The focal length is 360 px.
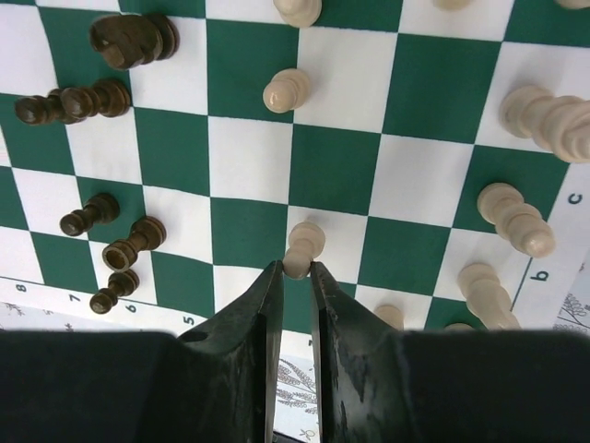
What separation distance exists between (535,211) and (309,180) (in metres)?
0.088

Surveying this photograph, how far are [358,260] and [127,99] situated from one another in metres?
0.129

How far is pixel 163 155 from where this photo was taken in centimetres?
16.9

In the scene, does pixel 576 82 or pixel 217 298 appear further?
pixel 217 298

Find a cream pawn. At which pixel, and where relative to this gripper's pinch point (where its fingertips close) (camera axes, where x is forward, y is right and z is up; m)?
(304,242), offset (0.009, 0.004, 0.012)

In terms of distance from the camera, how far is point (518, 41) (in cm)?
12.7

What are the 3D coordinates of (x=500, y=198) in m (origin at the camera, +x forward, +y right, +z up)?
(0.140, 0.078, 0.010)

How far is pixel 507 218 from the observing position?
127 millimetres

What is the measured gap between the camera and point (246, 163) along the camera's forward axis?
0.537 feet

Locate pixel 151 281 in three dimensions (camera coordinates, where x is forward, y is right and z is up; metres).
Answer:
(0.202, -0.083, -0.031)

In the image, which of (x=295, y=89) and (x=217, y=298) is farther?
(x=217, y=298)

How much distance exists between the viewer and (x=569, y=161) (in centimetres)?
9.9

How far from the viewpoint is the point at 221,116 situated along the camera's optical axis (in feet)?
0.512

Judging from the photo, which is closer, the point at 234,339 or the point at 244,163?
the point at 234,339

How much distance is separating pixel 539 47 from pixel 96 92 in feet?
0.557

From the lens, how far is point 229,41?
0.143m

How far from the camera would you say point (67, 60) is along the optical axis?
0.158m

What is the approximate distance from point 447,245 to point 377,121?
6.5 centimetres
